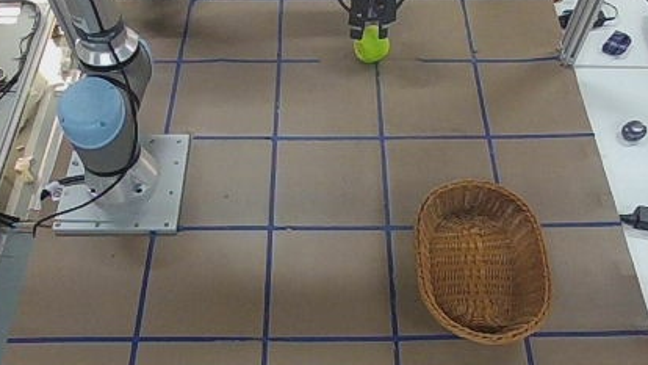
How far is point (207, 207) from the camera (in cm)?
121.3
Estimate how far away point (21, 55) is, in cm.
239.0
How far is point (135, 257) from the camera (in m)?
1.152
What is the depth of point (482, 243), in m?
1.142
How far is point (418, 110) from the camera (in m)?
1.342
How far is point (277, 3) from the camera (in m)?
1.529
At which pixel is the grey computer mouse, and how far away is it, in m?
(634, 129), 1.390 m
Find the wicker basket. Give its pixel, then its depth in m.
(492, 285), 1.096 m
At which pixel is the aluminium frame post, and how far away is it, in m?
(568, 54), 1.375 m
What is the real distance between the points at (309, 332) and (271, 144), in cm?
46.2
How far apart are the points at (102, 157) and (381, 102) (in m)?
0.635
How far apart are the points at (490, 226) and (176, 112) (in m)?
0.755
